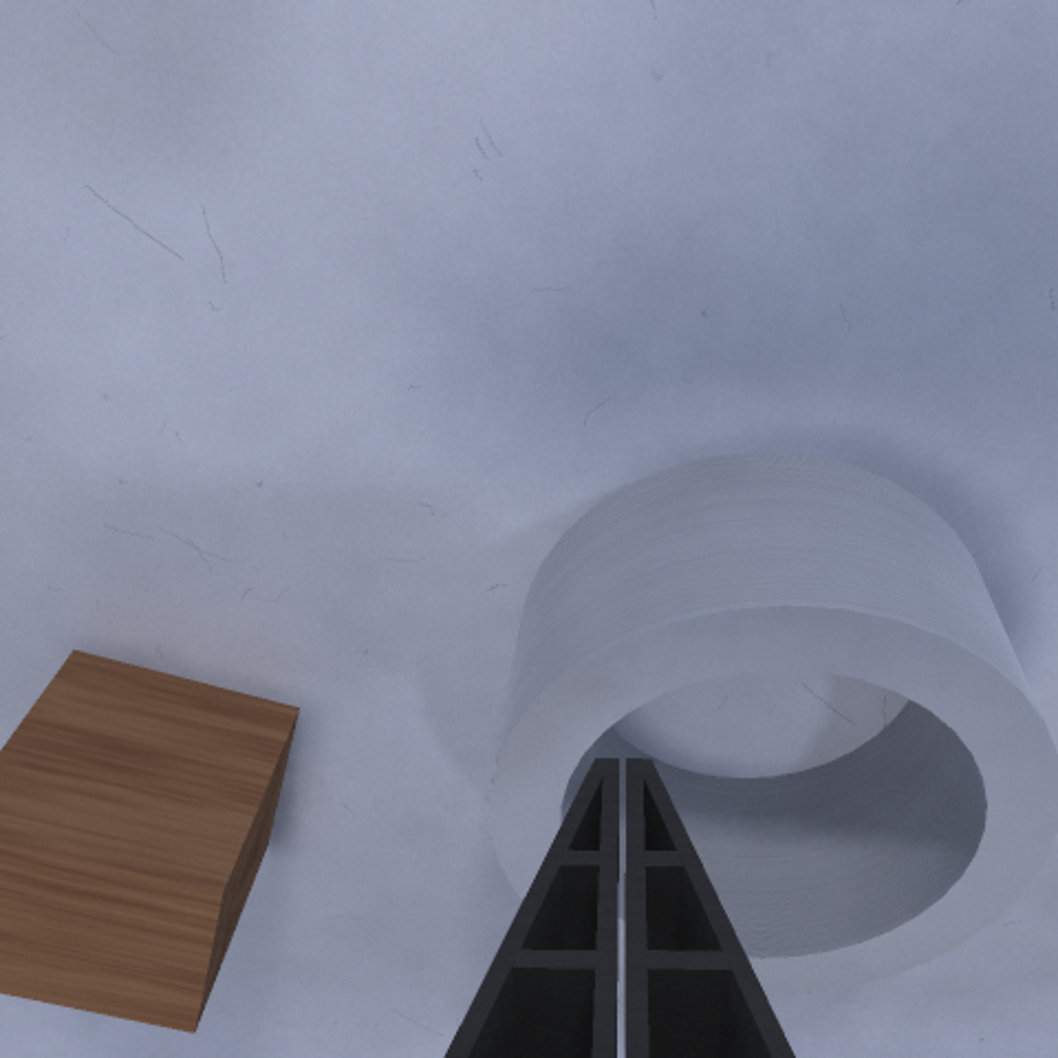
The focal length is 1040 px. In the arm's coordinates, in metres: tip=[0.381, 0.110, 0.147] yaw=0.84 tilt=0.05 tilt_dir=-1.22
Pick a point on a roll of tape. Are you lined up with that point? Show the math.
Roll of tape: pixel (790, 596)
Going straight down, the gripper lands at: (637, 419)
Error right in the picture: about 0.024 m
Error up in the picture: about -0.006 m
Picture right, in the arm's axes = (cos(yaw), sin(yaw)) = (cos(0.84), sin(0.84)) = (0.667, 0.745)
Picture up, in the arm's axes = (-sin(yaw), cos(yaw)) = (-0.745, 0.667)
Move = error right * picture right + error up * picture up = 0.024 * (0.667, 0.745) + (-0.006) * (-0.745, 0.667) = (0.020, 0.014) m
Goal = tip + move = (0.381, 0.110) + (0.020, 0.014) = (0.401, 0.124) m
Distance to move = sqrt(0.020^2 + 0.014^2) = 0.024 m
Lined up (within 0.02 m)? 0.024 >= 0.02, so no
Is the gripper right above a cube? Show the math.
Cube: pixel (115, 843)
Going straight down, the gripper lands at: (637, 419)
Error right in the picture: about -0.098 m
Error up in the picture: about -0.069 m
Picture right, in the arm's axes = (cos(yaw), sin(yaw)) = (cos(0.84), sin(0.84)) = (0.667, 0.745)
Picture up, in the arm's axes = (-sin(yaw), cos(yaw)) = (-0.745, 0.667)
Move = error right * picture right + error up * picture up = -0.098 * (0.667, 0.745) + (-0.069) * (-0.745, 0.667) = (-0.014, -0.119) m
Goal = tip + move = (0.381, 0.110) + (-0.014, -0.119) = (0.367, -0.009) m
Distance to move = sqrt((-0.014)^2 + (-0.119)^2) = 0.120 m
Lined up (within 0.02 m)? 0.120 >= 0.02, so no
